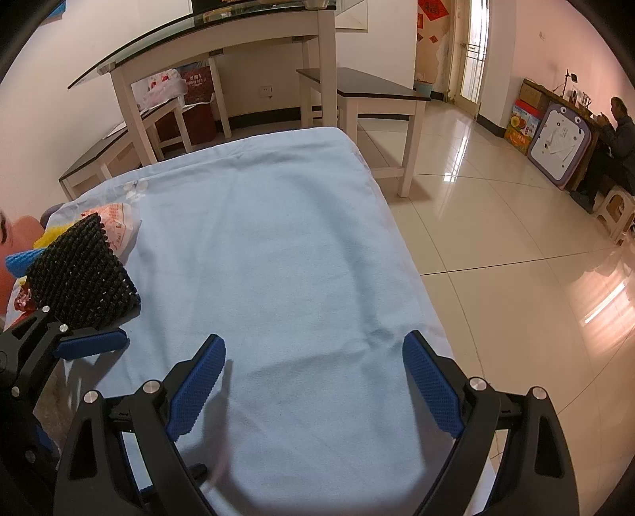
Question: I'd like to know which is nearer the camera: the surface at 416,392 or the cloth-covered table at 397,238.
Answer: surface at 416,392

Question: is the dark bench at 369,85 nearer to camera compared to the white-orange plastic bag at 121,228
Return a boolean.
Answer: False

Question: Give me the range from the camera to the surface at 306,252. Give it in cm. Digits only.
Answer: 16.5

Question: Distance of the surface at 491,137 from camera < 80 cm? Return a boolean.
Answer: False

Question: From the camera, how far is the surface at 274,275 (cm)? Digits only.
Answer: 15.6

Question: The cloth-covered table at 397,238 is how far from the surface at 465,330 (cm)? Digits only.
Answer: 62.2

